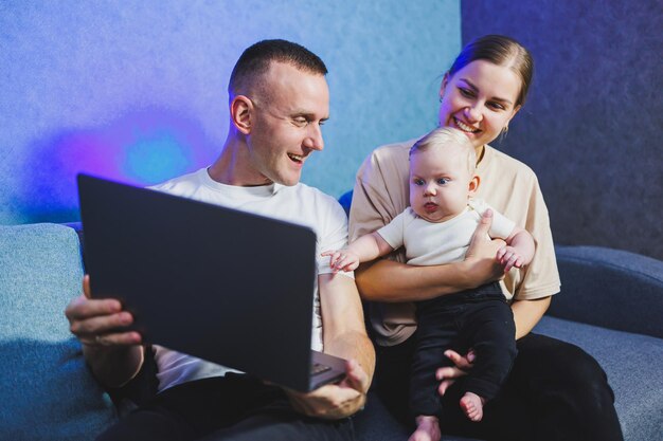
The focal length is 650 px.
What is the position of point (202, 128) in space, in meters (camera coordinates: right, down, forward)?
(-0.40, -0.28, 2.00)

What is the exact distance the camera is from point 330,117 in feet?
7.57

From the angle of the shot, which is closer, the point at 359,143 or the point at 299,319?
the point at 299,319

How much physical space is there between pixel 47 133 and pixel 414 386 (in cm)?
113

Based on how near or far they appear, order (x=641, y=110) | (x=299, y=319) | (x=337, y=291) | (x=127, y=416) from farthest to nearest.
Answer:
(x=641, y=110)
(x=337, y=291)
(x=127, y=416)
(x=299, y=319)

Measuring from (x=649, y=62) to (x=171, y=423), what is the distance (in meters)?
1.95

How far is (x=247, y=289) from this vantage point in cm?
100

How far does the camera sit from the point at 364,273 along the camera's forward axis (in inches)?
63.5

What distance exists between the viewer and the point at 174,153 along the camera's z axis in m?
1.94

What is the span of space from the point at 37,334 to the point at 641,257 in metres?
1.74

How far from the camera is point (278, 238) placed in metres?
0.97

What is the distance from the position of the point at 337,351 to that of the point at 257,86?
653 millimetres

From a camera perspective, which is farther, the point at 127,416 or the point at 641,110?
the point at 641,110

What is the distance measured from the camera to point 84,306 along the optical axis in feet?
3.72

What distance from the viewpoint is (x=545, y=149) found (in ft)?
8.41

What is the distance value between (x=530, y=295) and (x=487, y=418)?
1.32 ft

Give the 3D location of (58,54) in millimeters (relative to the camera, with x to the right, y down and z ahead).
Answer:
(-711, -434, 1697)

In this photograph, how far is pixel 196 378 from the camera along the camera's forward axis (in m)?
1.43

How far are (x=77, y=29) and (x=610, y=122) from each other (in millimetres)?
1807

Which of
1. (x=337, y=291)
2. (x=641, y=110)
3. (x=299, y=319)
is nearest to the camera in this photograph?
(x=299, y=319)

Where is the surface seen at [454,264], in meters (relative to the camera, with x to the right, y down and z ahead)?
(0.29, 0.10, 1.51)

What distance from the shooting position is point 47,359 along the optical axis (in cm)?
138

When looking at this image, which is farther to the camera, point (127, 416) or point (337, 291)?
point (337, 291)
